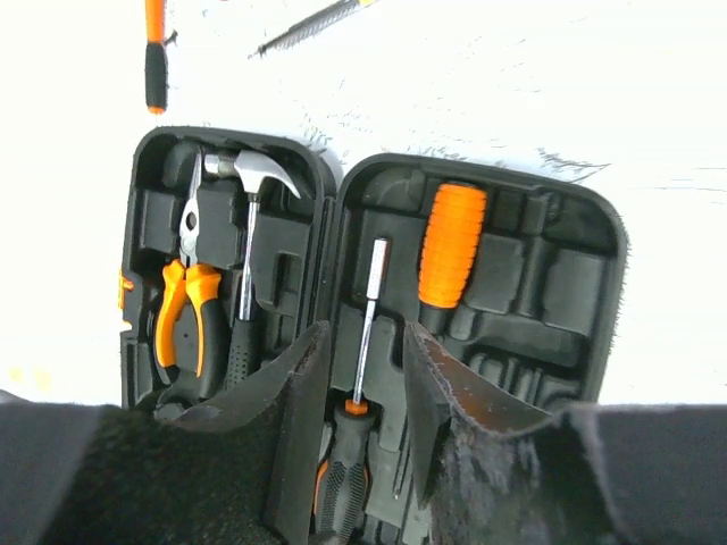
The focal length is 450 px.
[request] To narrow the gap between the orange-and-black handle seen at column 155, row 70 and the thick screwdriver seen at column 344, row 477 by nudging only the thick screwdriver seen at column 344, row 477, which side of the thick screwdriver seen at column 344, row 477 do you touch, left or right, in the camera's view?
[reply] right
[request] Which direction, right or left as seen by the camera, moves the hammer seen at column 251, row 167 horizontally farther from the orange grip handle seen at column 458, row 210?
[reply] left
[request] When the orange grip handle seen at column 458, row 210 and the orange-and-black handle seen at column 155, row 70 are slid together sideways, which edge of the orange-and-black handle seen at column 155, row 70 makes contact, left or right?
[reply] right
